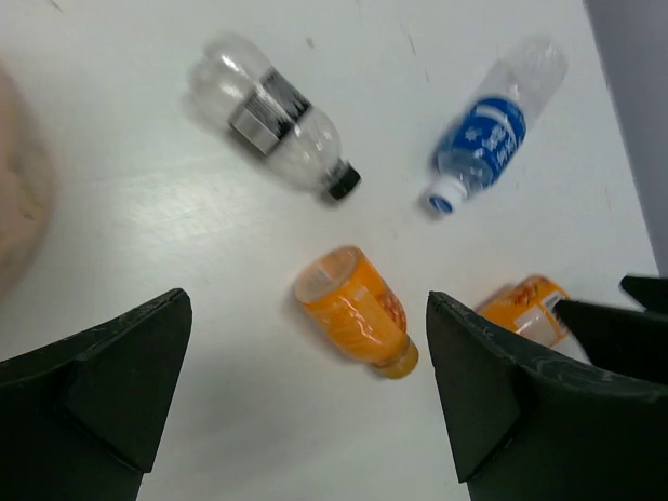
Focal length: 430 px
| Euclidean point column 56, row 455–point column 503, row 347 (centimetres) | 9 |
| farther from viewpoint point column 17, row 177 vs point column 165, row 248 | point column 165, row 248 |
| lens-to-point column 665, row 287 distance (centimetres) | 31 |
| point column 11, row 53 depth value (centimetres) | 30 |
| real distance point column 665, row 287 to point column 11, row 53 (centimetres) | 51 |
